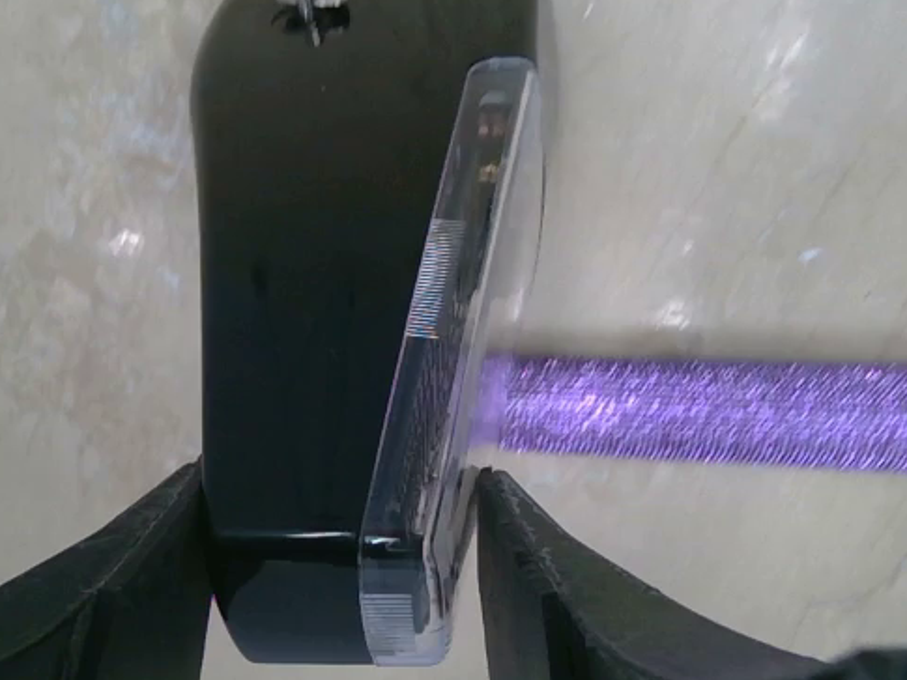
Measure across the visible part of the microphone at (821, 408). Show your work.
Physical span ≈ 3.8 cm
Edge pixels: (821, 468), (822, 363)
Span in pixels = √((822 - 821)² + (468 - 363)²) = 105 px
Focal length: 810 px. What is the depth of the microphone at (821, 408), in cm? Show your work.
Distance from the camera = focal length × physical span / span in pixels = 810 × 3.8 / 105 = 29.3 cm
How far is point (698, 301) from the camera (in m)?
0.312
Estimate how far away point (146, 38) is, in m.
0.290
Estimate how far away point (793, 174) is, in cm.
29.4
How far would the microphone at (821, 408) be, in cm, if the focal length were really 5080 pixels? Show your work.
Distance from the camera = focal length × physical span / span in pixels = 5080 × 3.8 / 105 = 183.8 cm
